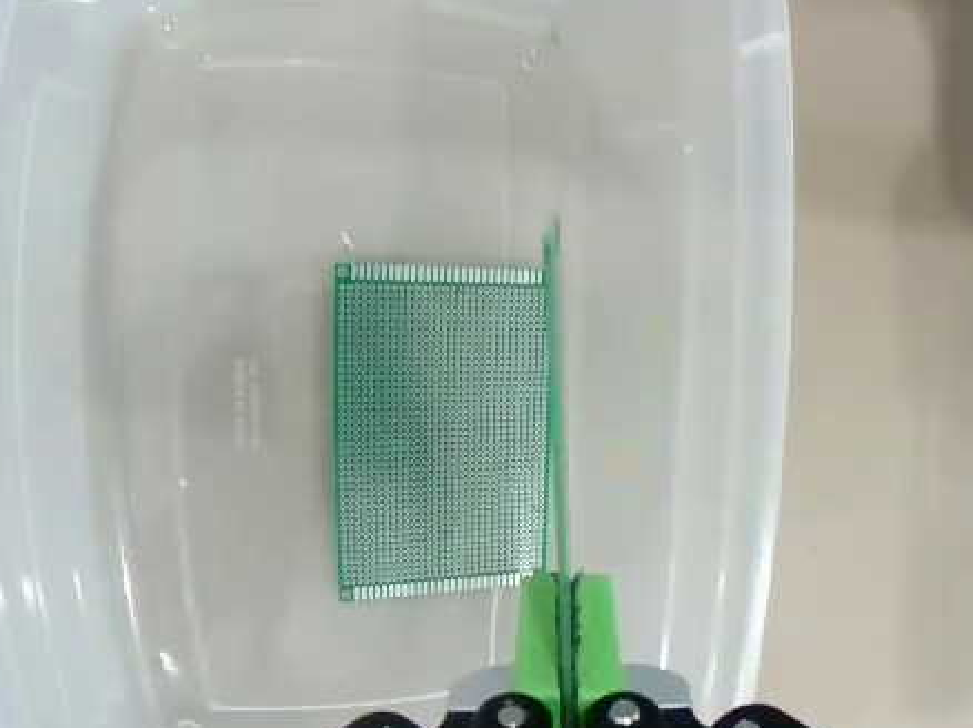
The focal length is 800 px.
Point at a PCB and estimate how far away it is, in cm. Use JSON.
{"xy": [443, 431], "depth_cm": 28.1}
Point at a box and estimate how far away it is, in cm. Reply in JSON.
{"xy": [747, 189], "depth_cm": 21.2}
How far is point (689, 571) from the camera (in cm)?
24.5
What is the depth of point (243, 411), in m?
0.255
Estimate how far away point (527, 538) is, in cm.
29.7
